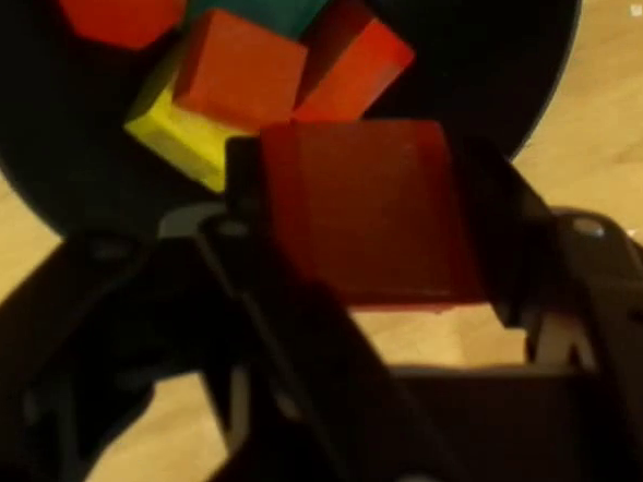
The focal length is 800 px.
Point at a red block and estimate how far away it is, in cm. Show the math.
Location: (241, 63)
Edges: (184, 53), (296, 91)
Span in the image = √((296 − 184)² + (91 − 53)²) = 118 px
Real span ≈ 3.5 cm
Depth = focal length × real span / span in the image = 800 × 3.5 / 118 = 23.7 cm
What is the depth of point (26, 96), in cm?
23.0
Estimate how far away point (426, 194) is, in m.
0.15
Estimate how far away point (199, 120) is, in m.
0.24
